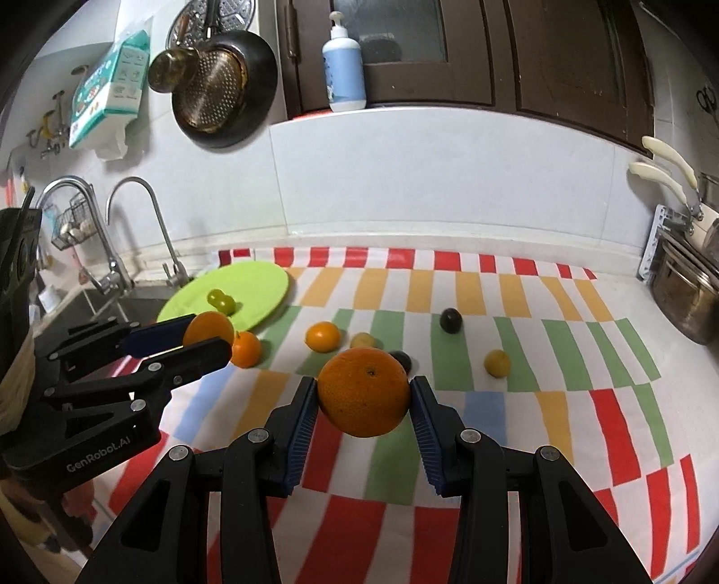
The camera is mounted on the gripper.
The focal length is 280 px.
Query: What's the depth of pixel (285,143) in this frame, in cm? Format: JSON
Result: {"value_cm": 37.8}
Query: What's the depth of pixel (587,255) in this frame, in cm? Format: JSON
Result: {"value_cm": 37.0}
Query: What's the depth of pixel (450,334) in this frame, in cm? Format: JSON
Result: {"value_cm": 29.9}
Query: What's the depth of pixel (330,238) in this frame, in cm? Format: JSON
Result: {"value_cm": 45.7}
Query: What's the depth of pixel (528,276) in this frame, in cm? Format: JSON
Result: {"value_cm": 38.0}
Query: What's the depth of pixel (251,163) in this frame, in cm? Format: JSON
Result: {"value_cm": 40.5}
